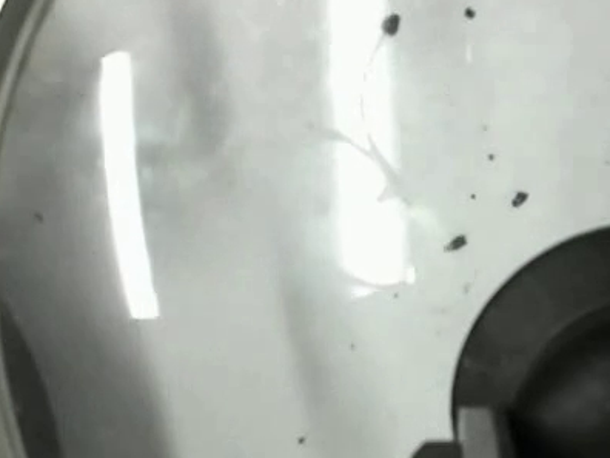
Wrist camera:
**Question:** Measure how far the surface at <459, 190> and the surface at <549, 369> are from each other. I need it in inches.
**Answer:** 6.9

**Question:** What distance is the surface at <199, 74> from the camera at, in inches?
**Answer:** 13.2

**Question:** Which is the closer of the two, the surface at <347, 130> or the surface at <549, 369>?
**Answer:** surface at <549, 369>

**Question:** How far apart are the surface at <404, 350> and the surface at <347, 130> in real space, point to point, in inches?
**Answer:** 2.6

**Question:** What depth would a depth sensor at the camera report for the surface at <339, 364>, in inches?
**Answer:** 13.3

